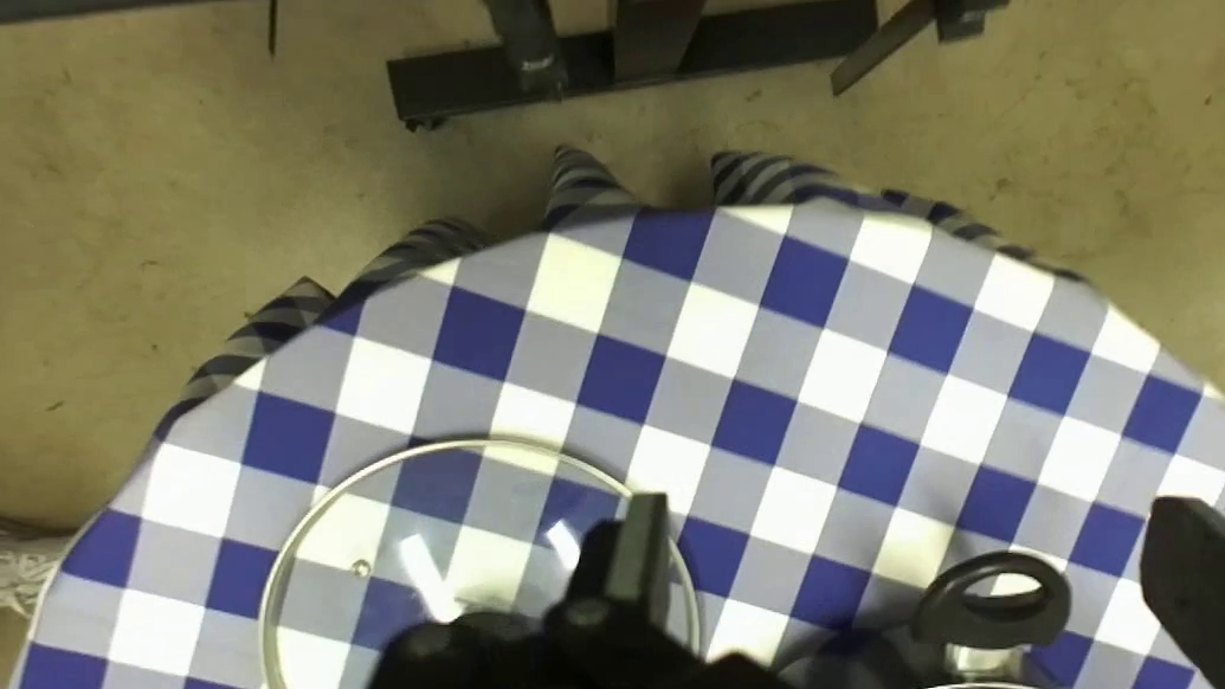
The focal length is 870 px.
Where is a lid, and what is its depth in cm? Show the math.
Location: (440, 536)
Opposite edges: (265, 678), (574, 459)
Size in the image = √((574 − 265)² + (678 − 459)²) = 379 px
Real size ≈ 21.7 cm
Depth = focal length × real size / size in the image = 870 × 21.7 / 379 = 49.8 cm
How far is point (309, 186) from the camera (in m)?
1.088
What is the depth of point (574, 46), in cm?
102.4
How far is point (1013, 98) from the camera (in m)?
1.150
